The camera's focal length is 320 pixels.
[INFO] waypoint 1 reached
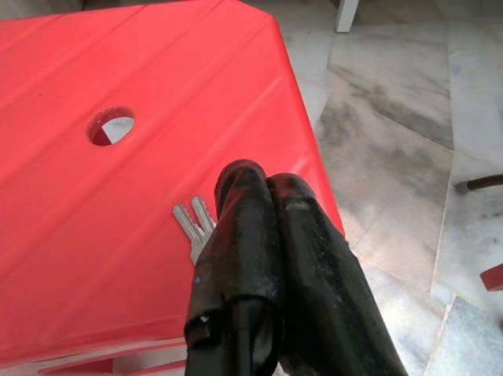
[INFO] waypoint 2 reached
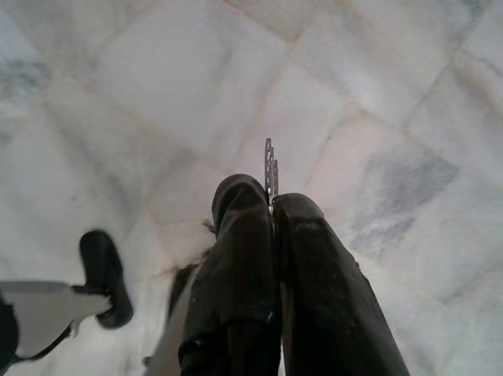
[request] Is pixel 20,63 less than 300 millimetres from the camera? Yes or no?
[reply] No.
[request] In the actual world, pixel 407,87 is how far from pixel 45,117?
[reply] Roughly 715 millimetres.
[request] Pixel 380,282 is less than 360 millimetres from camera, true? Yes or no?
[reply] No.
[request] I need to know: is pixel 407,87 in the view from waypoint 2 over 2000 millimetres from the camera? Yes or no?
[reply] No.
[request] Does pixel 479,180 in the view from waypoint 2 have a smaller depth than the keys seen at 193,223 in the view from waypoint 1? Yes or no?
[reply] No.
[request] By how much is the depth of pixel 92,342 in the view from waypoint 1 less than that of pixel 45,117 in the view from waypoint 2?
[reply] 483 millimetres.
